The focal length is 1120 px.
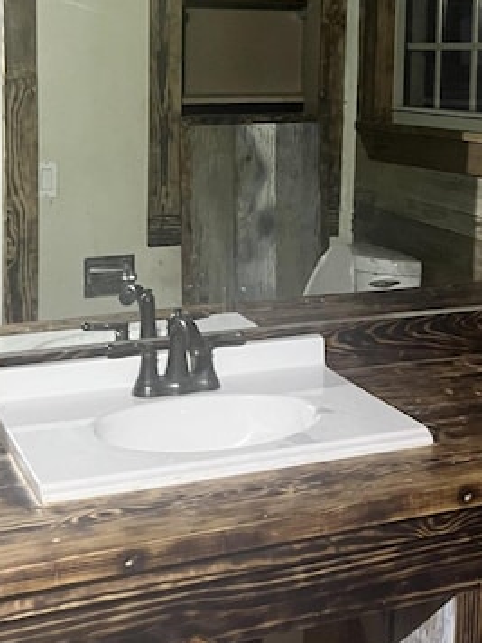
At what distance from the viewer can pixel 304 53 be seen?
76.5 inches

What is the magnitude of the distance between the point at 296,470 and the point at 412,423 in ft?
0.71

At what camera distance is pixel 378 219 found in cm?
204

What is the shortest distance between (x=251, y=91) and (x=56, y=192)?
0.38 meters

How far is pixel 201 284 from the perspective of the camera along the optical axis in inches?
76.1

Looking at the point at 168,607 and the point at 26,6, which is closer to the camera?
the point at 168,607

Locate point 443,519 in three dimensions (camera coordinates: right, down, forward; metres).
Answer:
(0.28, 0.27, 1.55)

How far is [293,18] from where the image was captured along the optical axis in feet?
6.30

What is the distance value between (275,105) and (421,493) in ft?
2.53

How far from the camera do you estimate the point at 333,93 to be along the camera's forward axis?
1968mm

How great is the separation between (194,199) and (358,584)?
710 millimetres

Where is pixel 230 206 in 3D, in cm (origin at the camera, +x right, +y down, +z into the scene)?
(-2, -20, 192)

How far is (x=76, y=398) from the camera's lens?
1791 millimetres

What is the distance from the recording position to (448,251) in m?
2.13

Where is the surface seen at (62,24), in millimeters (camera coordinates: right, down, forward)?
(-286, -475, 1761)

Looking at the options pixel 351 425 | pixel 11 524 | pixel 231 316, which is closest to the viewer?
pixel 11 524

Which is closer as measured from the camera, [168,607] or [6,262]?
[168,607]

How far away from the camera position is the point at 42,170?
1796 mm

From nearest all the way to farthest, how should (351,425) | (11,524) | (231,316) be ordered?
1. (11,524)
2. (351,425)
3. (231,316)

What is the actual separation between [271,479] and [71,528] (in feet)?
0.91

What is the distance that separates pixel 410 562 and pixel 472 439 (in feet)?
0.71

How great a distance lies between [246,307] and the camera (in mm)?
1969

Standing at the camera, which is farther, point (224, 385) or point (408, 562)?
point (224, 385)
